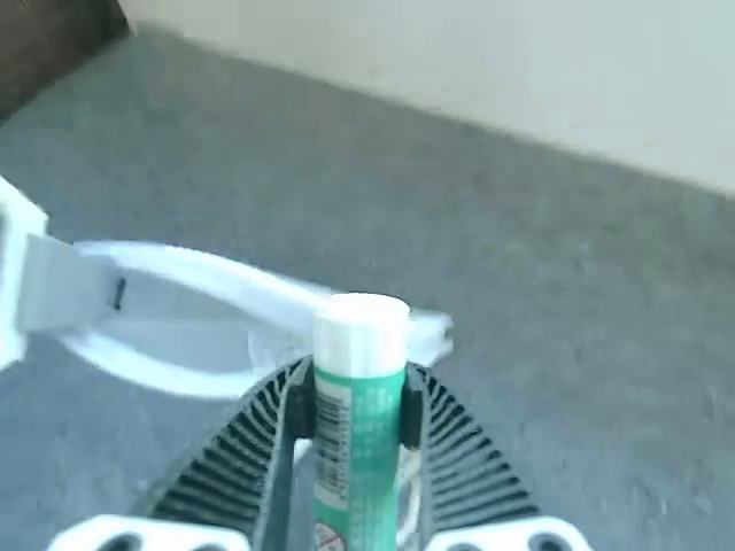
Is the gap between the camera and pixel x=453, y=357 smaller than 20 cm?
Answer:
No.
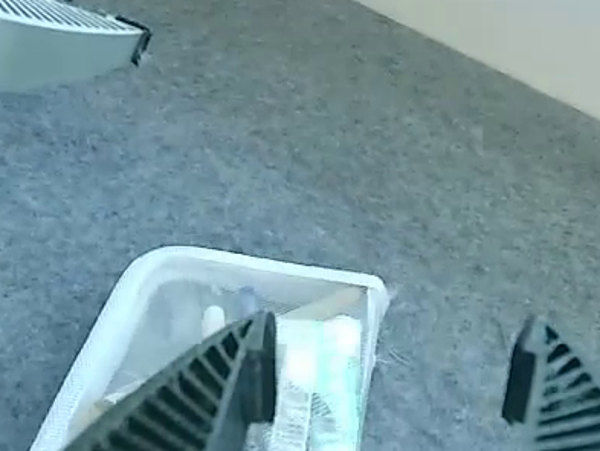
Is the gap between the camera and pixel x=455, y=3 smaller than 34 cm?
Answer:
No.
